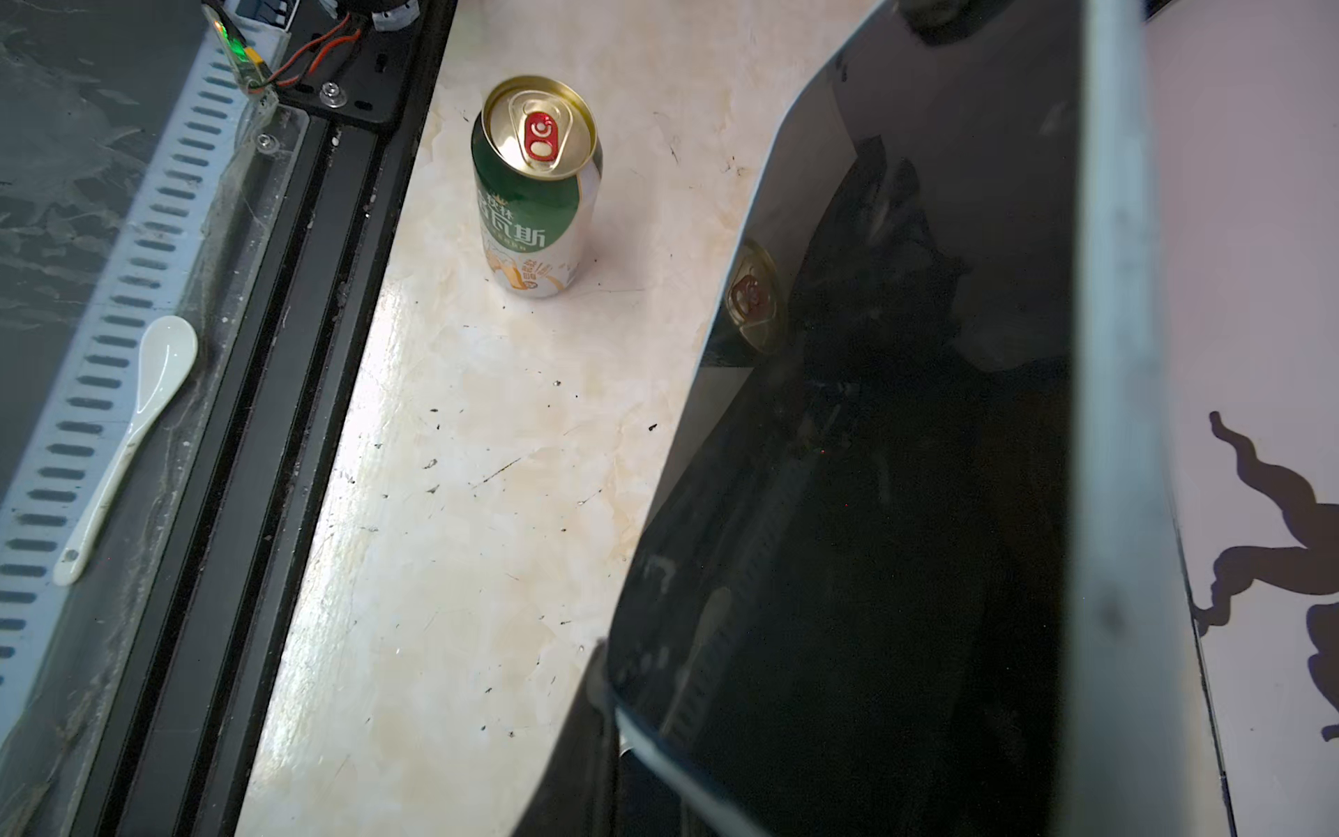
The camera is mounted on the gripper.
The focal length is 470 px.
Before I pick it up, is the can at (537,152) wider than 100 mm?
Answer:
No.
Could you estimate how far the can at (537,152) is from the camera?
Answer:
22.2 cm.
